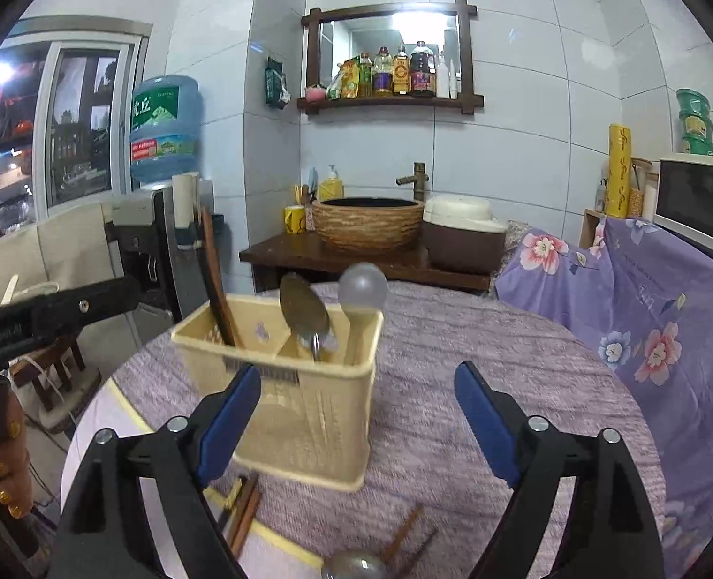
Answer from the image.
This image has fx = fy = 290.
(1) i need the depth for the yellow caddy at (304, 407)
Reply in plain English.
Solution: The distance from the camera to the yellow caddy at (304, 407) is 16.9 cm.
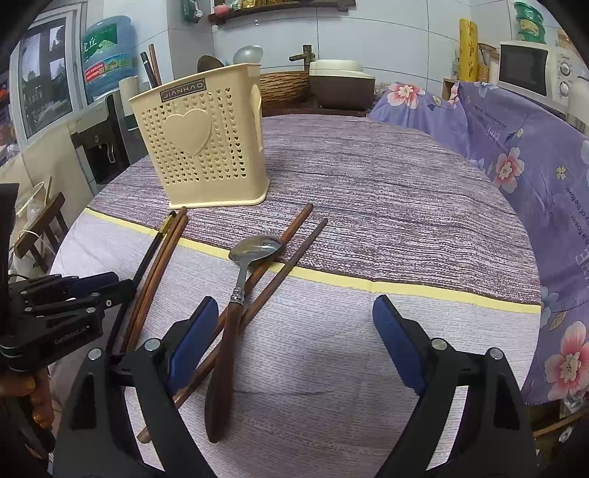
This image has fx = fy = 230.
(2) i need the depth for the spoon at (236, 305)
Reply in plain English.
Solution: The distance from the camera to the spoon at (236, 305) is 14.3 cm.
